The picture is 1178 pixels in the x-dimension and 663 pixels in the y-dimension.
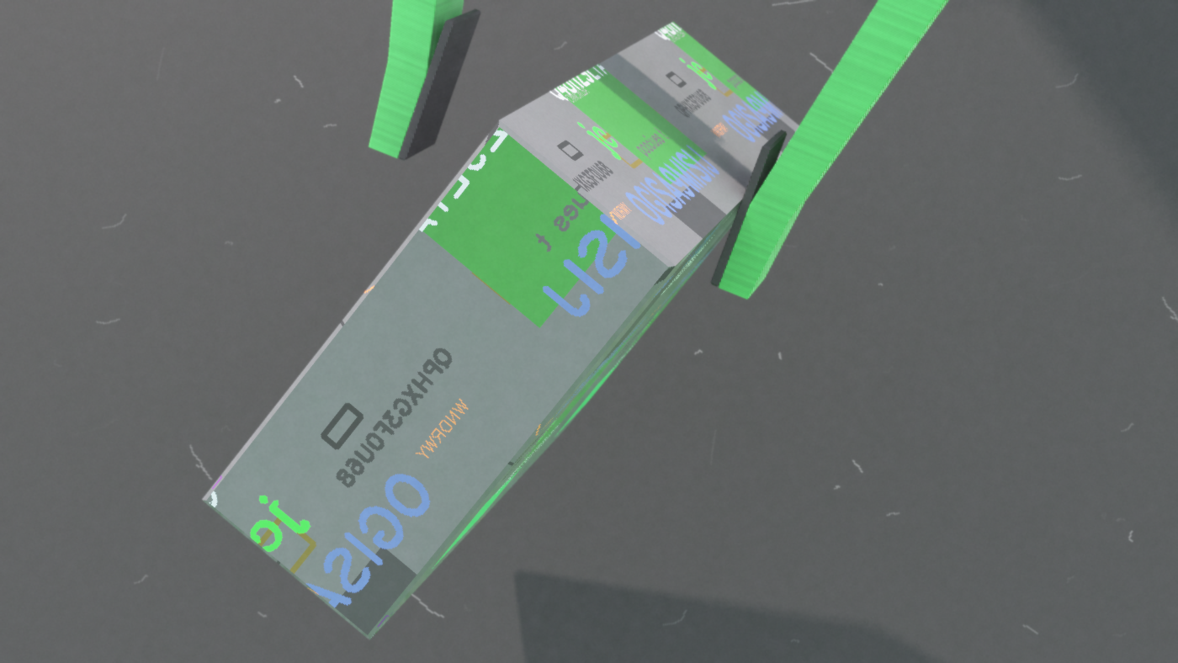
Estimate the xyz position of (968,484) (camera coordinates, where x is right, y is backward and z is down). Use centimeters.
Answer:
(9.0, -74.5, 3.6)

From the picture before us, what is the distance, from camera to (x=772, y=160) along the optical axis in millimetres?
611

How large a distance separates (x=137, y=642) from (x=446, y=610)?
7.3cm

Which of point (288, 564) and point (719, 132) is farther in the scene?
point (719, 132)

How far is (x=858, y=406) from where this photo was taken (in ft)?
2.461

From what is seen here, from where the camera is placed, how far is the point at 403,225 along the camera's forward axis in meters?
0.763

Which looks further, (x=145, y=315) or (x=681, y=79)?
(x=145, y=315)

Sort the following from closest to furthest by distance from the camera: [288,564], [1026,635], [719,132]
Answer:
[288,564]
[719,132]
[1026,635]

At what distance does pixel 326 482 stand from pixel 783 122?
0.585 feet

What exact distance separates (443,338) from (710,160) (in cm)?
9.2

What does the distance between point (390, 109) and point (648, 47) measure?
7.0cm

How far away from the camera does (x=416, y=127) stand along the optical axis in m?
0.612

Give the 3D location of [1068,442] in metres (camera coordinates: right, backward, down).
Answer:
(0.115, -0.748, 0.026)

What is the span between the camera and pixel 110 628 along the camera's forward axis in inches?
28.85

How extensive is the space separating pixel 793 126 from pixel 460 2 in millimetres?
98

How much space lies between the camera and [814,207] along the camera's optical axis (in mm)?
766

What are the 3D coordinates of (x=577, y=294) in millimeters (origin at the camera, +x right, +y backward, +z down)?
(-2, -535, -6)

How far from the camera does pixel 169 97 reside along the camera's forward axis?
77.3cm

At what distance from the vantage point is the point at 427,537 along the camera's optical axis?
0.549 metres

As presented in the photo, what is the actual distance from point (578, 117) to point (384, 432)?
0.230 feet

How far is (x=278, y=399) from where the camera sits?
750 mm

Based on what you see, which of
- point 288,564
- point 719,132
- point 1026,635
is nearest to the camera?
point 288,564
